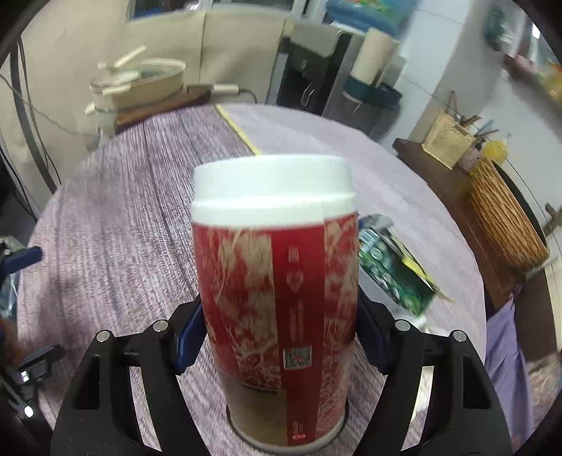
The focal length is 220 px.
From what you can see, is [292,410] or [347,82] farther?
[347,82]

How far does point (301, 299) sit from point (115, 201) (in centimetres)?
27.3

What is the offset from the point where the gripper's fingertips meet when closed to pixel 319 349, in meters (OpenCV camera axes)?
(0.013, 0.009, -0.059)

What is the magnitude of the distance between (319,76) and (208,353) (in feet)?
2.221

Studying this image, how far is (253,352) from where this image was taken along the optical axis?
67 mm

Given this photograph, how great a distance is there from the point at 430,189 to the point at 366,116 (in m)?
0.362

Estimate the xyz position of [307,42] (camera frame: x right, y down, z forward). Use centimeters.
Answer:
(8.2, -58.5, 49.6)

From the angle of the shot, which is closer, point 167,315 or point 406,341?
point 406,341

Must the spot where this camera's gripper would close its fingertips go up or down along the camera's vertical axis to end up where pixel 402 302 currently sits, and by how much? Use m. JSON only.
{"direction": "down", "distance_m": 0.036}

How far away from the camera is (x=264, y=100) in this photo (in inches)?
33.06

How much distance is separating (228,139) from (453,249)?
443 millimetres

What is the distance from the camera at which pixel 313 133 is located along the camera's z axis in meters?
0.391

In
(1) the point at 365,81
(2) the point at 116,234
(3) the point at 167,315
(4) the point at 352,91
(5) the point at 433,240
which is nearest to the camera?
(3) the point at 167,315

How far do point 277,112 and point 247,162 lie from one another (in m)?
0.416

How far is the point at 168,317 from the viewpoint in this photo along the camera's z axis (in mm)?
166

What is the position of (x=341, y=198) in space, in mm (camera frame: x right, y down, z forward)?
(20, -9, 69)

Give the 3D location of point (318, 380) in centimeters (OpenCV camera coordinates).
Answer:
(1.5, 6.3, 7.1)

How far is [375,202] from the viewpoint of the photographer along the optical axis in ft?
1.035

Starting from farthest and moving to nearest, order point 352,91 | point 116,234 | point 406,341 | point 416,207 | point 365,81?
point 352,91 → point 365,81 → point 416,207 → point 116,234 → point 406,341

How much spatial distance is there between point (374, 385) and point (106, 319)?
0.275 meters

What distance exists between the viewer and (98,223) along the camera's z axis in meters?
0.193

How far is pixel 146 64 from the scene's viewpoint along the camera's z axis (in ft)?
1.268

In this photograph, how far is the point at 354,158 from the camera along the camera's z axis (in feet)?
1.226

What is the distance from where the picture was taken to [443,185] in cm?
45.3

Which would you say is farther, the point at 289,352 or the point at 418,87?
the point at 418,87

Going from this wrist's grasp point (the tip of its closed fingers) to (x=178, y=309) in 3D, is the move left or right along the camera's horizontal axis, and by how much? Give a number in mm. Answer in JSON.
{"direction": "left", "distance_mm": 48}

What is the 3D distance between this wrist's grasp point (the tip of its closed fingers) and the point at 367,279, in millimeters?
98
